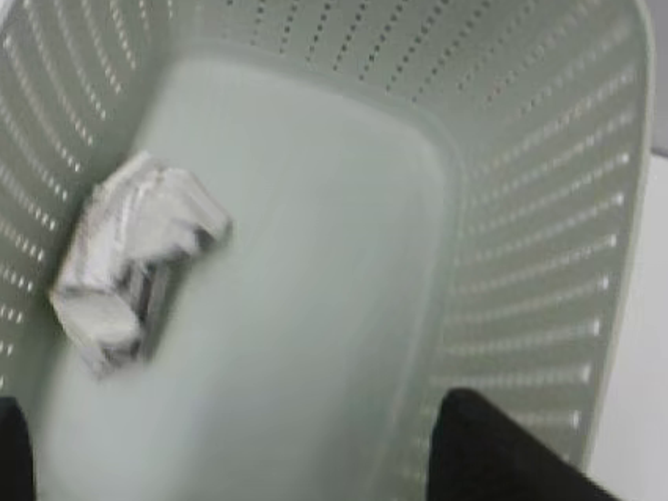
Work out how far left or right the basket at (525, 354) is from the claw. (Unit: centimeters) A rough figure will do. Use a full sentence. Answer: Lining my fingers up with the basket at (525, 354) takes a sideways move of 8 cm to the right.
How far off is the waste paper at (134, 259) from whoever took this picture, in centimeters? A rough figure will do. Use a full sentence. Answer: The distance from the camera to the waste paper at (134, 259) is 25 cm.
How far do I need to slide sideways to line up with the waste paper at (134, 259), in centimeters? A rough figure will do. Use a full sentence. Answer: The left/right gap between the gripper fingers and the waste paper at (134, 259) measures 3 cm to the left.
How far forward is the basket at (525, 354), measured from the fingertips along where the gripper points, in centimeters? A rough figure will do. Use a full sentence. Answer: Along where the gripper points, the separation between its tips and the basket at (525, 354) is 7 cm.
